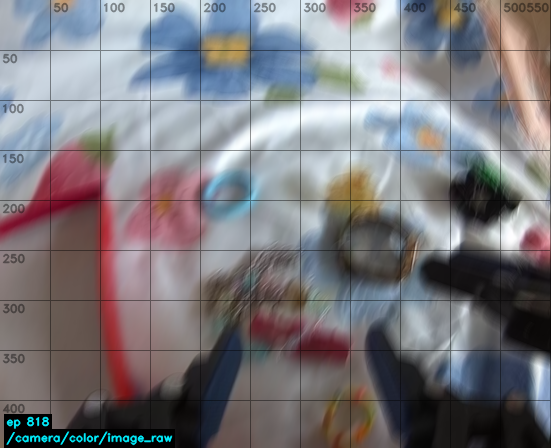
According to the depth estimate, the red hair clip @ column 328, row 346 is 5.9 inches from the camera.
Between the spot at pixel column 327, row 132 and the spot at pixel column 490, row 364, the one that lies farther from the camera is the spot at pixel column 327, row 132.
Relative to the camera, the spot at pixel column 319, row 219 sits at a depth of 8.4 inches.
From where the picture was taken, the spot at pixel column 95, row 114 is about 11.0 inches away.
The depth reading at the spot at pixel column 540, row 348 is 2.4 inches.
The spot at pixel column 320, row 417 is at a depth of 4.8 inches.
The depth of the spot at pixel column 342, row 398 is 4.9 inches.
